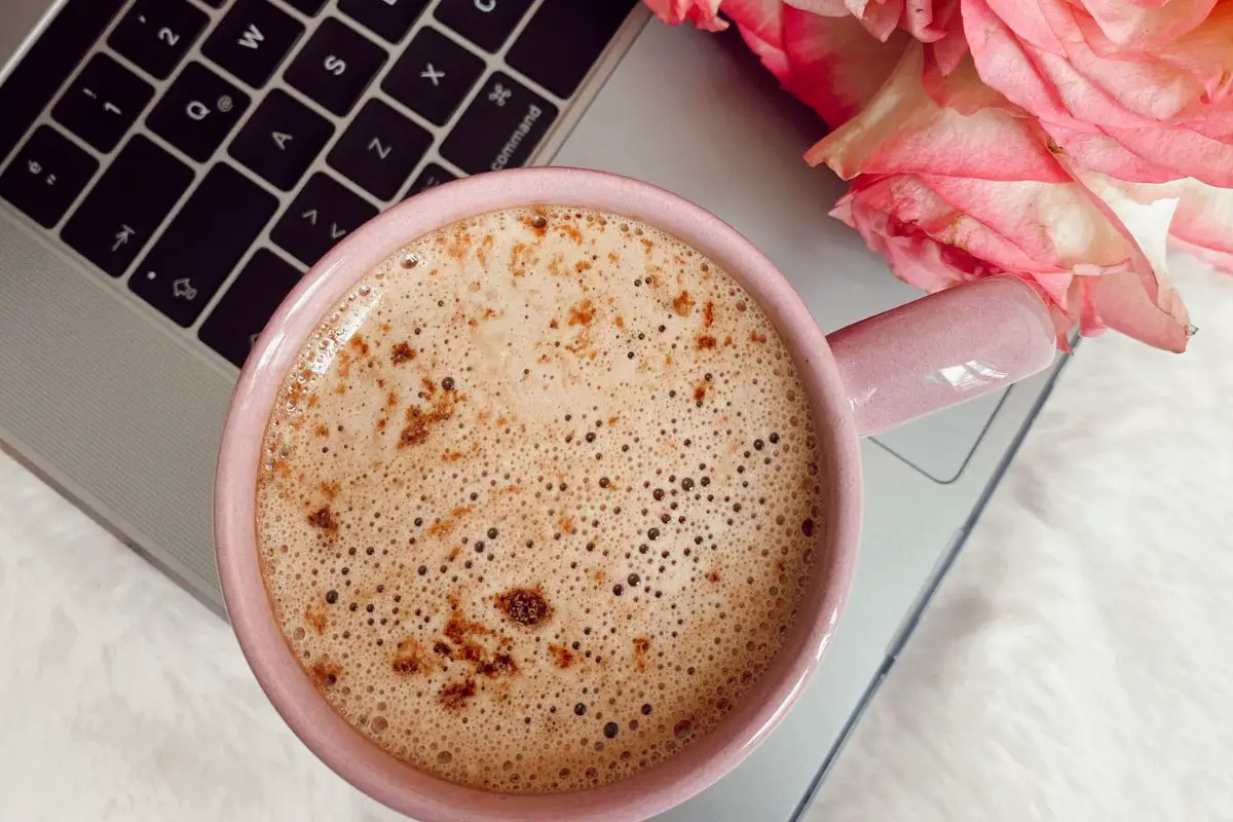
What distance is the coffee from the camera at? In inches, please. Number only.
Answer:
8.7
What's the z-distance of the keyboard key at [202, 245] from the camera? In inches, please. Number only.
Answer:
9.9
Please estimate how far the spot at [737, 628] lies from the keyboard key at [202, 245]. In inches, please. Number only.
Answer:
4.7
